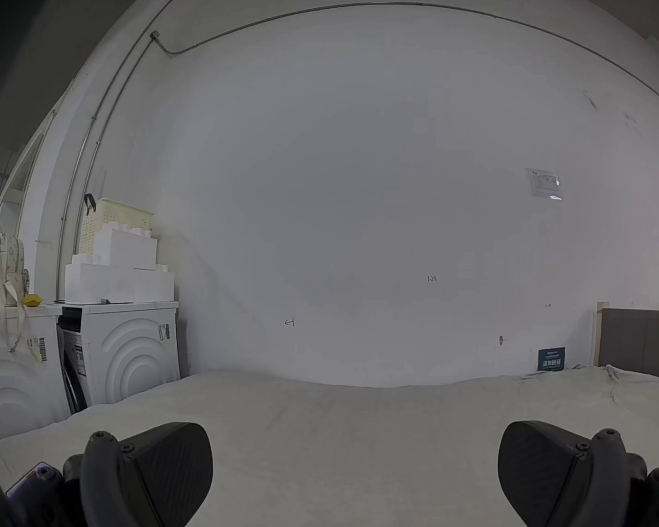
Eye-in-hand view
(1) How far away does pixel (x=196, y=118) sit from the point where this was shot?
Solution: 1512 millimetres
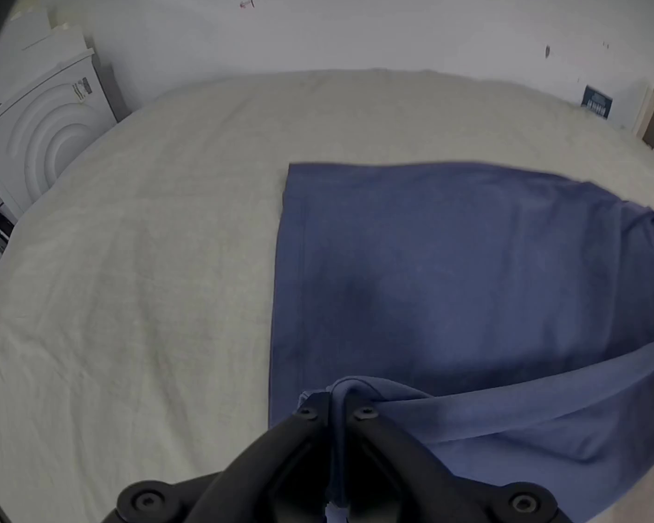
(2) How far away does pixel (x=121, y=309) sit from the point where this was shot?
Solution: 180 millimetres
